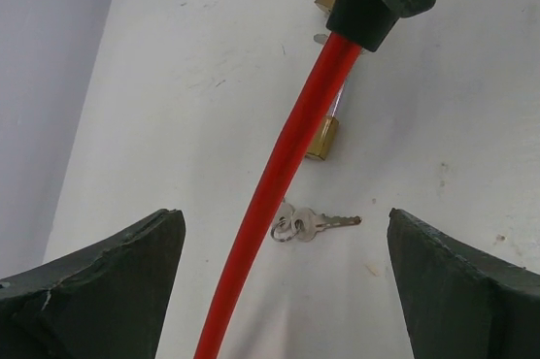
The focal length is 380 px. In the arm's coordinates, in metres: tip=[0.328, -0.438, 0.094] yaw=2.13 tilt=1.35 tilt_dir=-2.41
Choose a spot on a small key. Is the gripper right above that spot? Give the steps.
Small key: pixel (307, 222)
Going straight down, the gripper lands at: (366, 250)
Gap right in the image ≈ -0.035 m
Gap up in the image ≈ 0.021 m
Image right, in the arm's axes = (cos(yaw), sin(yaw)) = (cos(2.13), sin(2.13)) = (-0.531, 0.848)
Image up, in the arm's axes = (-sin(yaw), cos(yaw)) = (-0.848, -0.531)
Move = gap right · image right + gap up · image up = -0.035 · (-0.531, 0.848) + 0.021 · (-0.848, -0.531) = (0.001, -0.041) m
Goal = tip + move = (0.328, -0.438) + (0.001, -0.041) = (0.329, -0.479) m
Distance to move = √(0.001² + (-0.041)²) = 0.041 m
Lined up (within 0.02 m)? 0.041 ≥ 0.02, so no
